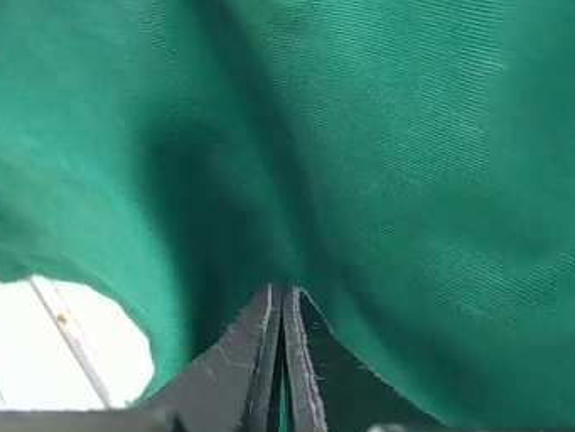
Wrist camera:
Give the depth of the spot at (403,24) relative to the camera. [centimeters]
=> Around 13.4 cm
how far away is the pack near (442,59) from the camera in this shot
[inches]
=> Around 5.1 in
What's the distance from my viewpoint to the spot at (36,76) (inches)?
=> Around 5.4 in
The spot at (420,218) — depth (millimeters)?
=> Around 142 mm
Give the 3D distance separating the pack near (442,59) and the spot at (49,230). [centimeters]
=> Around 9.4 cm
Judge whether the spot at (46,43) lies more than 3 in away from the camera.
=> Yes
